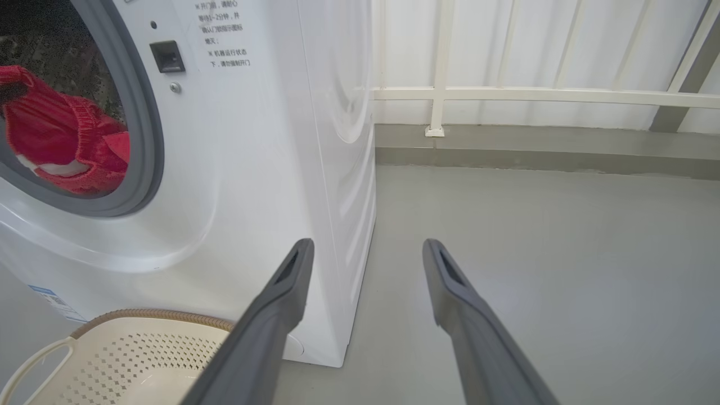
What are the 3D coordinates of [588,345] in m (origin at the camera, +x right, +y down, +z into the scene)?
(0.408, 0.214, 0.469)

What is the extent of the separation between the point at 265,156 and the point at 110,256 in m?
0.332

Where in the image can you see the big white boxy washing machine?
(270, 168)

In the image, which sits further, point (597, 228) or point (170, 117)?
point (597, 228)

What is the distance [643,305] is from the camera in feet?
1.707

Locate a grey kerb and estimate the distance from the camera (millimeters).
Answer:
[534, 143], 985 millimeters

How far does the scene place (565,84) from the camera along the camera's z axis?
954 mm

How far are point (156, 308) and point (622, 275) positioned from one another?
90.9 cm

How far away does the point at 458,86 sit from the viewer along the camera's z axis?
1.040 metres

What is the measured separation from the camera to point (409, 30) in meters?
0.994

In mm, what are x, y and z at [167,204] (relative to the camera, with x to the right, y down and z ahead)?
(-211, -22, 303)

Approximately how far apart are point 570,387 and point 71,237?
2.568 ft

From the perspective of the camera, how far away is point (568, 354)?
0.461 meters

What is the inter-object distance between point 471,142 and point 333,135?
872mm

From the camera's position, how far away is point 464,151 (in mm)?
987

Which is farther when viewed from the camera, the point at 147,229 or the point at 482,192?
the point at 482,192

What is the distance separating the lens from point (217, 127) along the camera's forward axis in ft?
0.700

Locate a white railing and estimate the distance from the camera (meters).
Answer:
(540, 95), 0.943 meters

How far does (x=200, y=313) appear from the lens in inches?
15.97

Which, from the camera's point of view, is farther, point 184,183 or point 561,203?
point 561,203
